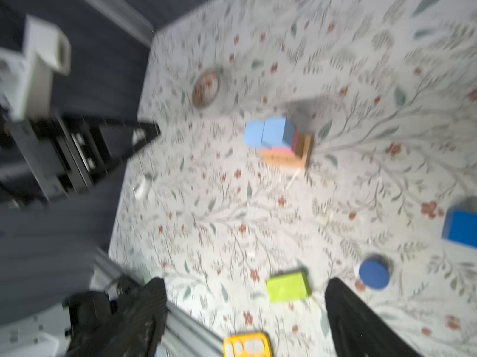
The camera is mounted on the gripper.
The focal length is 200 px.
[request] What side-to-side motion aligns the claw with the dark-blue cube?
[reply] 21 cm to the right
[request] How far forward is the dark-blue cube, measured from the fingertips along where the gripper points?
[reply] 8 cm
